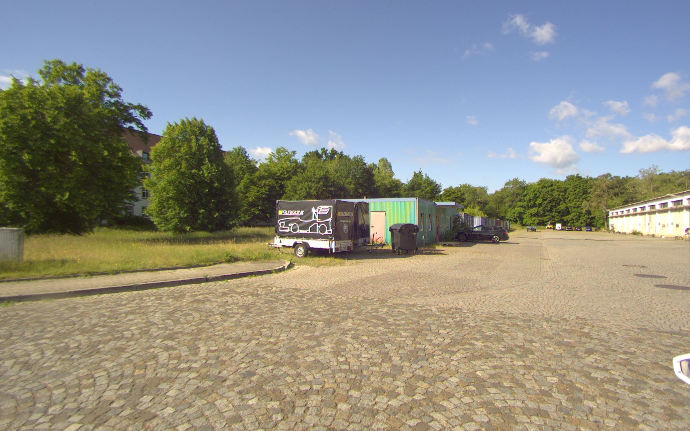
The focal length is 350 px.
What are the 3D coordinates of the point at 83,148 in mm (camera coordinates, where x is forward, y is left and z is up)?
(21637, 16125, 4076)

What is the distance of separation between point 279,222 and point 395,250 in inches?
223

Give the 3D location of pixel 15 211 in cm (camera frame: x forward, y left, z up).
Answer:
(2275, 2135, 45)

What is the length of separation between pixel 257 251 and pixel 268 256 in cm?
46

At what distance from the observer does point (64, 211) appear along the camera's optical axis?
2563cm

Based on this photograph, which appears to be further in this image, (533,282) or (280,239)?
(280,239)

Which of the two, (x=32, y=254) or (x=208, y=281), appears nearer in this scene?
(x=208, y=281)

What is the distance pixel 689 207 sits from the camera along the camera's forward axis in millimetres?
42116

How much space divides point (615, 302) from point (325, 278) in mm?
6140

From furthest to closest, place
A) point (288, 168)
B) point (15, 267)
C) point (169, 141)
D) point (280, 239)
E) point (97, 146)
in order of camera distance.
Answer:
point (288, 168) > point (169, 141) > point (97, 146) > point (280, 239) > point (15, 267)

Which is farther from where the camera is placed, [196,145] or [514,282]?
[196,145]

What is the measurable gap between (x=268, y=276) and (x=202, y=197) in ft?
102

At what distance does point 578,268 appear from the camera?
12161 mm

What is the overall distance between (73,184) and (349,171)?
4386cm

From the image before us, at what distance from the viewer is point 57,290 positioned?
766 centimetres

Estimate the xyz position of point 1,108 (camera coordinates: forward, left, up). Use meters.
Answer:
(19.51, 19.10, 5.82)

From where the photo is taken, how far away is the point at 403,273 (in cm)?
1033

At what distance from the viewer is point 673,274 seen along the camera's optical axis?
10.6 m

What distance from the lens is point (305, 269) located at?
1083 centimetres

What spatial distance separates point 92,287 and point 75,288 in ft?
1.04

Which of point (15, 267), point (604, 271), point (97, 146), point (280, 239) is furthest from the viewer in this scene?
point (97, 146)

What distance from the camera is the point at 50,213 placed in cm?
2379

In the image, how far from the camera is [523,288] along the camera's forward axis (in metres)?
8.14
